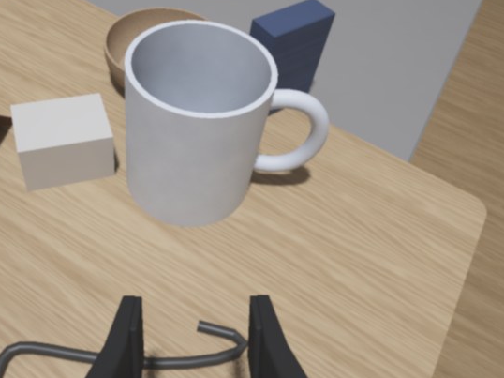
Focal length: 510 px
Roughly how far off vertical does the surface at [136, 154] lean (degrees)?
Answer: about 0 deg
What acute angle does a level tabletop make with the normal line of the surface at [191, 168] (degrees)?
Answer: about 0 deg
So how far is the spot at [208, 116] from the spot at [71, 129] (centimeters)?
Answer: about 10 cm
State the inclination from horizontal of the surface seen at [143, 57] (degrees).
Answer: about 90 deg
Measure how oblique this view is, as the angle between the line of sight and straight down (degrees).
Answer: about 40 deg
